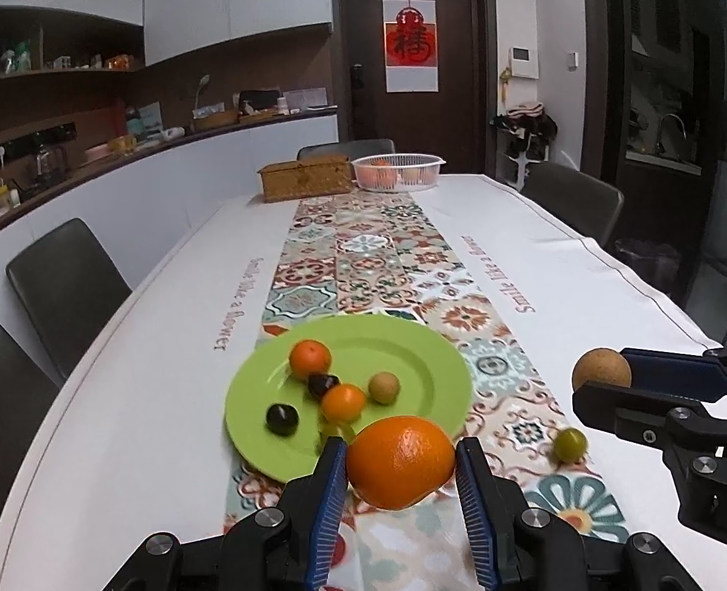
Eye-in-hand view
Input: Depth of the surface at (x=568, y=342) from the viewer? [inches]
Output: 15 in
Input: What's the z-distance of the surface at (x=298, y=518) from the camera? [inches]
Output: 3 in
Input: The surface at (x=199, y=101) farther than the surface at (x=593, y=110) by? [inches]
Output: 16 in
Input: Using depth, how far is the surface at (x=298, y=518) from the surface at (x=593, y=110)? [inches]
Output: 83 in
Input: Find out if the surface at (x=434, y=583) is farther than 5 in from the camera
Answer yes or no.
Output: Yes
Input: If I'm looking through this camera, how far away is the surface at (x=658, y=160)? [inches]
Output: 65 in
Input: What's the distance from my viewpoint to the surface at (x=629, y=408)? [inches]
Output: 4 in
